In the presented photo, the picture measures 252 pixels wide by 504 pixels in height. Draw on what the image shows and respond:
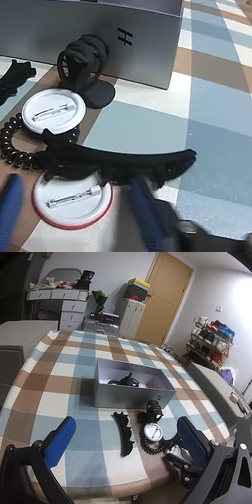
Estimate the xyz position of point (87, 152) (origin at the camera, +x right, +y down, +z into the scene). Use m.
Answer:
(-0.020, 0.014, 0.126)

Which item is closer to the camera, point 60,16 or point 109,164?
point 109,164

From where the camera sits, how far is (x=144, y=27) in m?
0.170

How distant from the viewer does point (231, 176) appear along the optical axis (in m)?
0.143

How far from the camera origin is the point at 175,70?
227 millimetres

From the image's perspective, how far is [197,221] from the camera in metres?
0.120

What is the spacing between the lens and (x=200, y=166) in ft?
0.483

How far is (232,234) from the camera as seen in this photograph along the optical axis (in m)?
0.115

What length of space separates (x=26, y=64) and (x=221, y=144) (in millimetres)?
171

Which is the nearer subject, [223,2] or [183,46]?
[183,46]

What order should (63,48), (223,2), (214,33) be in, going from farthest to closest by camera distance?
(223,2), (214,33), (63,48)

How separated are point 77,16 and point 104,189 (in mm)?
133

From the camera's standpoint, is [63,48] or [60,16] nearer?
[60,16]

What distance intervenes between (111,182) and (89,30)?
121 millimetres

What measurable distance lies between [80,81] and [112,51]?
49 mm

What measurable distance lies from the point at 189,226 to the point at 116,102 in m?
0.119

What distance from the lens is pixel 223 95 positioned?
207 millimetres

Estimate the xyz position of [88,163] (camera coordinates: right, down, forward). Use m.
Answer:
(-0.019, 0.020, 0.125)

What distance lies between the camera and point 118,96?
189 mm

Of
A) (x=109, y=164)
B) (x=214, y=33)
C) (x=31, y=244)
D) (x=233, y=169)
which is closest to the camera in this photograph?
(x=31, y=244)

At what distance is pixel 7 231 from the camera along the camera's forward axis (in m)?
0.079

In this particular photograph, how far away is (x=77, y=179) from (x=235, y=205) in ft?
0.310

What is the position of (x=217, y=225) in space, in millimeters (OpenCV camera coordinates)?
(53, 54, 119)
